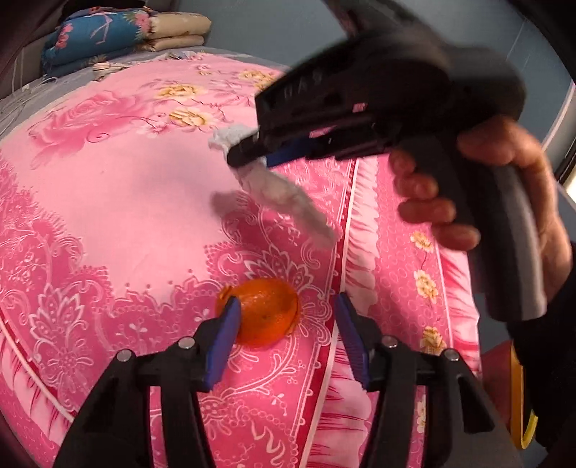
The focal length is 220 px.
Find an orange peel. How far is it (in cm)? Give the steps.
Position in the image: (268, 311)
Opposite edges: (249, 279), (270, 345)
Size in the image = sqrt((270 - 249)^2 + (345 - 279)^2) = 69 px
Actual size: about 4.8 cm
Distance from the camera = focal length * actual size / size in the image = 220 * 4.8 / 69 = 15.3 cm
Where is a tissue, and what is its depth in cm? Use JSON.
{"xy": [284, 194], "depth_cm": 14.5}
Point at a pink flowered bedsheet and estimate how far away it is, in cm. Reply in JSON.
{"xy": [126, 187], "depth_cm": 19.1}
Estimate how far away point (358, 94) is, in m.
0.07
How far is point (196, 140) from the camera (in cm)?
28.4
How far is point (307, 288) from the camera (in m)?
0.20
